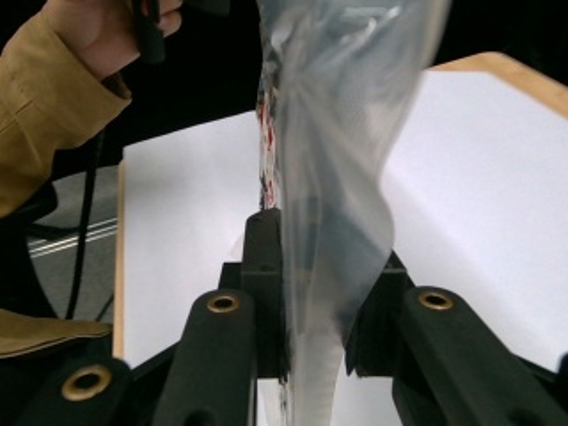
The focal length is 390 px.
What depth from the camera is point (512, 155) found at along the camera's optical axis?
1.327ft

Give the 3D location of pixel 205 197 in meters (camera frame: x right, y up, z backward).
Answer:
(-0.087, 0.017, -0.423)

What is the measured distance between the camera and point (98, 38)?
1.102ft

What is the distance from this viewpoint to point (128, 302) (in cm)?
34.0

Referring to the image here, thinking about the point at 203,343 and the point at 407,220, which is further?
the point at 407,220

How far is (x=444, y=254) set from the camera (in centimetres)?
33.1

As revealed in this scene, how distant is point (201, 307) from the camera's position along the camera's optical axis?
71mm

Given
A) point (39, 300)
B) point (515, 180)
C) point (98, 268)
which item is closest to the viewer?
point (515, 180)

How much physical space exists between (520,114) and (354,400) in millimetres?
384

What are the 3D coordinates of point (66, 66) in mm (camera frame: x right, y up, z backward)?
(-194, 131, -337)

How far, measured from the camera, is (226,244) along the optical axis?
14.63 inches

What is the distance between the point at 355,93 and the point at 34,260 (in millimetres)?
1552

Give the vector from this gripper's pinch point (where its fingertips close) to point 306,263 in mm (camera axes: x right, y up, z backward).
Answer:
(-2, -1, 43)

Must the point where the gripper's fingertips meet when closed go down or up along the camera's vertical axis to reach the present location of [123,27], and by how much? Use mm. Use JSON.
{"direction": "up", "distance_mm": 176}

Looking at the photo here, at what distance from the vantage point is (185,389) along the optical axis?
5.2cm

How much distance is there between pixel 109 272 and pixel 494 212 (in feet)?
3.902

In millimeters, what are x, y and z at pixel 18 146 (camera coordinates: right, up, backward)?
(-262, 66, -371)

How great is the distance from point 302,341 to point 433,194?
338 mm

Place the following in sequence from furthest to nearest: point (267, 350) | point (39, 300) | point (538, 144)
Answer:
point (39, 300)
point (538, 144)
point (267, 350)

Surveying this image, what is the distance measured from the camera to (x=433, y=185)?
389 mm

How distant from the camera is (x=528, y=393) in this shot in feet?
0.170

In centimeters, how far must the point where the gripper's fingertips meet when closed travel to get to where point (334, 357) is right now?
3.8

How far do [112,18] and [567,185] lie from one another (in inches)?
17.40

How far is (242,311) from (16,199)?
0.450 meters

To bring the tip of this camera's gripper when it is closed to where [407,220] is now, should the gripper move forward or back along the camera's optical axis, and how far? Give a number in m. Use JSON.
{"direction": "forward", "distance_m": 0.249}

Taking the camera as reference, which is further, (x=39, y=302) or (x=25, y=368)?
(x=39, y=302)

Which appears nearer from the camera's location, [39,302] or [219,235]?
[219,235]
